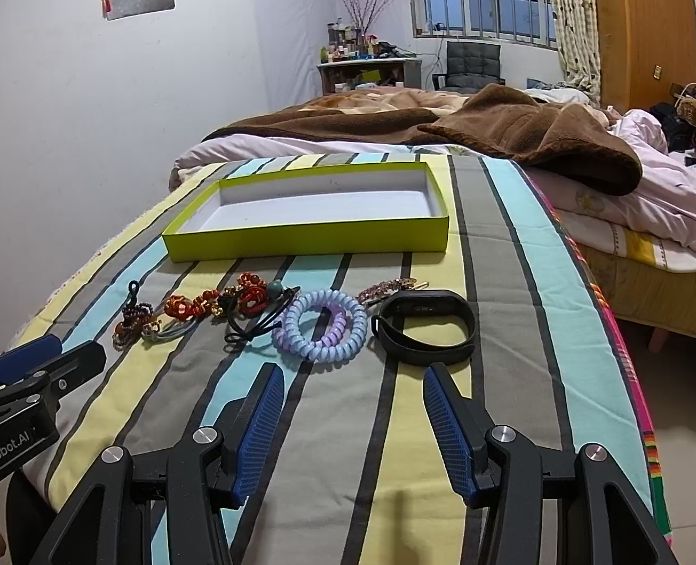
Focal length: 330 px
Measured from the camera, the closer of point (230, 71) and point (385, 227) is point (385, 227).
The camera is separated from point (628, 370) by 0.15 m.
The depth at point (223, 31) is 1.35 m.
Between point (161, 490) and point (347, 38), the one that comes first in depth is point (161, 490).
